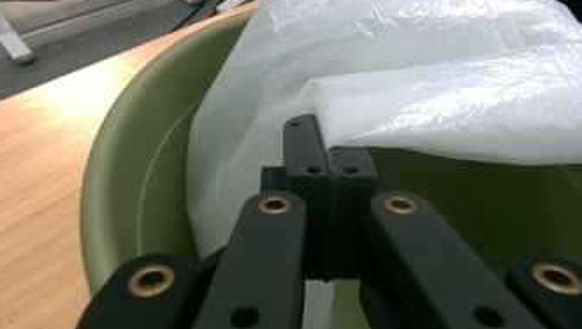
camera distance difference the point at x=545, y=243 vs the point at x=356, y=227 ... 4 inches
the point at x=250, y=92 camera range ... 6 inches
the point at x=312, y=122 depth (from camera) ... 4 inches
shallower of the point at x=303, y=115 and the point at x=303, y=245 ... the point at x=303, y=245
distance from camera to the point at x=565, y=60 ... 4 inches
